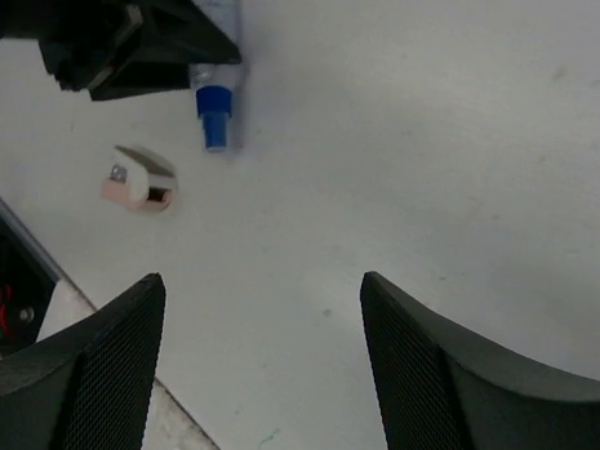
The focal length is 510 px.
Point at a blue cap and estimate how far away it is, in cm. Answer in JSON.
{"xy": [213, 99], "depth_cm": 31.5}
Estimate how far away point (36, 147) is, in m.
0.511
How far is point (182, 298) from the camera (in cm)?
35.0
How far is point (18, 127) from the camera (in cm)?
54.3
